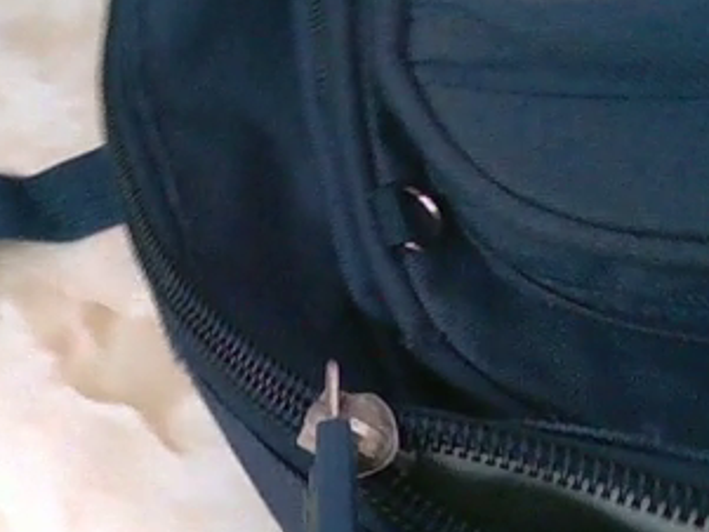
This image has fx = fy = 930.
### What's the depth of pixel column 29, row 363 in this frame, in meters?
That's 0.207 m.

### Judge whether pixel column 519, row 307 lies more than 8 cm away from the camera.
yes

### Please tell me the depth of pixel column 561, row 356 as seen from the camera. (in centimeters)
The depth is 14.9 cm.

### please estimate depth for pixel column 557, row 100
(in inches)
Looks like 5.8 in.

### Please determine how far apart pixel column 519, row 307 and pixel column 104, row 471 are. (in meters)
I get 0.096 m.

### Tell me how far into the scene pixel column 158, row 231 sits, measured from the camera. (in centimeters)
About 16.0 cm.

